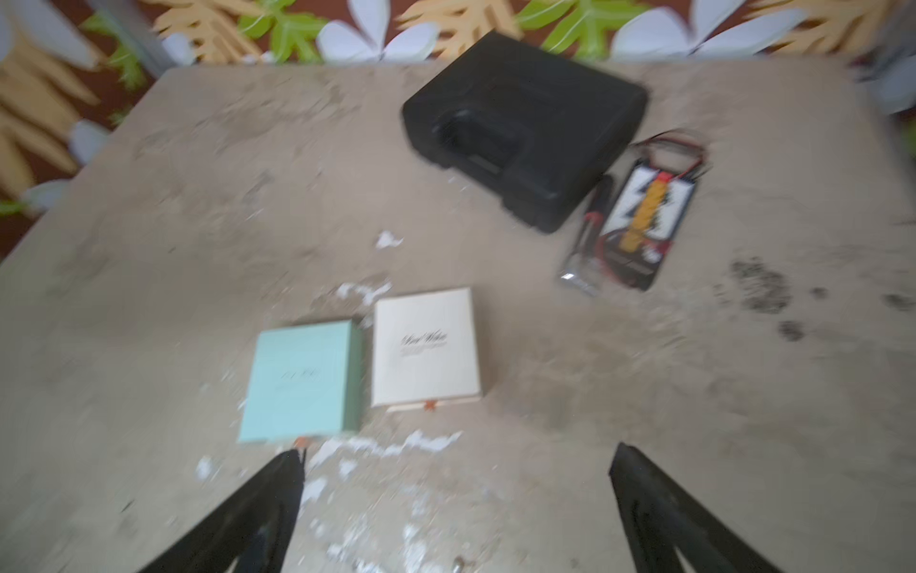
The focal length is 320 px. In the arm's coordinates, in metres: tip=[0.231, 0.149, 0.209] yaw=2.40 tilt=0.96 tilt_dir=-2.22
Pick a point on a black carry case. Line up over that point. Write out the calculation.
Black carry case: at (523, 118)
Spot straight below the gripper: (489, 471)
Gap right in the picture ≈ 0.054 m
Gap up in the picture ≈ 0.315 m
Picture right, in the arm's axes = (cos(yaw), sin(yaw)) = (cos(2.40), sin(2.40)) = (-0.737, 0.675)
Picture up, in the arm's axes = (-sin(yaw), cos(yaw)) = (-0.675, -0.737)
Move = gap right × picture right + gap up × picture up = 0.054 × (-0.737, 0.675) + 0.315 × (-0.675, -0.737) = (-0.252, -0.196) m
New position = tip + move = (0.231, 0.149) + (-0.252, -0.196) = (-0.021, -0.047) m
Length of the move = √((-0.252)² + (-0.196)²) = 0.319 m
Already lined up (within 0.02 m)? 0.319 ≥ 0.02, so no
